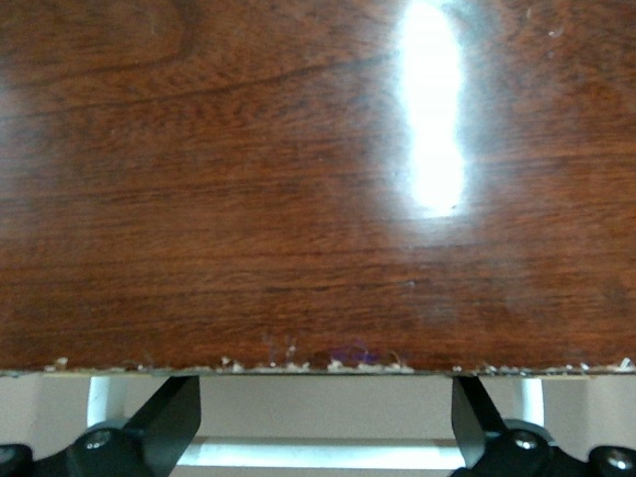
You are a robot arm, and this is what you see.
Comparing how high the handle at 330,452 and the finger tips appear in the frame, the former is lower.
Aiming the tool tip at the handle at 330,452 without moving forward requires 0.1 inches to the right and 0.6 inches down.
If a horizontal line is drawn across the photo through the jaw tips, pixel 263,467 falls below it.
